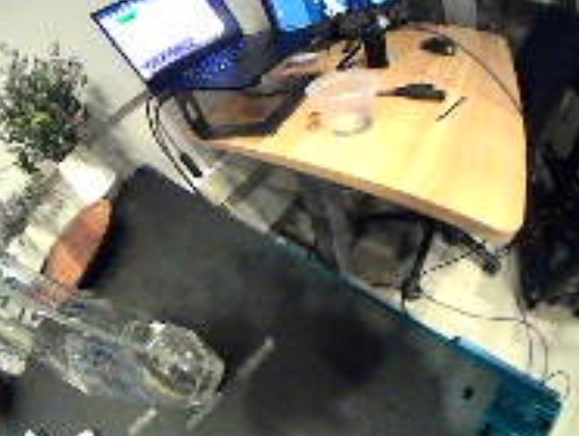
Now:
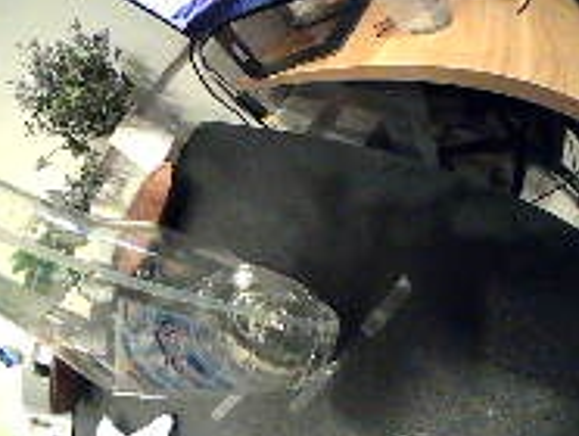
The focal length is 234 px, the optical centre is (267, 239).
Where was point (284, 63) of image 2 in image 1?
[226, 130]
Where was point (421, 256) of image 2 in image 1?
[285, 323]
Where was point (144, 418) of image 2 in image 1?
[67, 433]
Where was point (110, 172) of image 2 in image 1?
[51, 193]
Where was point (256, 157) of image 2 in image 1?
[183, 217]
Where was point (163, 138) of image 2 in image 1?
[106, 174]
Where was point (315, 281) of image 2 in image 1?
[211, 330]
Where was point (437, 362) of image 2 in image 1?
[289, 396]
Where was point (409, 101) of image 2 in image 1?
[324, 181]
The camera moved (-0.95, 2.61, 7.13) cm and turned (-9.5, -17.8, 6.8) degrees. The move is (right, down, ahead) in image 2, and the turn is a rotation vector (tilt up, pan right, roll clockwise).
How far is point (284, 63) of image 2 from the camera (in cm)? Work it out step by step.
Match in image 1: (226, 130)
Lens distortion: too large to triangulate
Depth by eye: about 40.7 cm
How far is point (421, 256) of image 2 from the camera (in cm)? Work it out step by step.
Match in image 1: (285, 323)
Lens distortion: too large to triangulate
Depth by eye: about 13.4 cm
